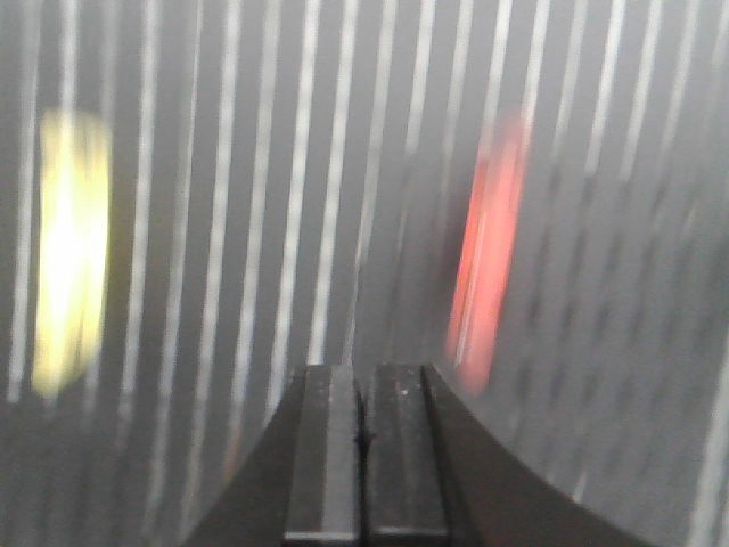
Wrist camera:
What is the distance between the camera and point (49, 481)? Give it in cm. Format: JSON
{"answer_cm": 26.3}
I want to know how far point (515, 104) is from the camera. Give it in cm. Format: JSON
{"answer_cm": 25.9}
More than 50 cm between the camera and point (154, 99)? Format: JSON
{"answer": false}
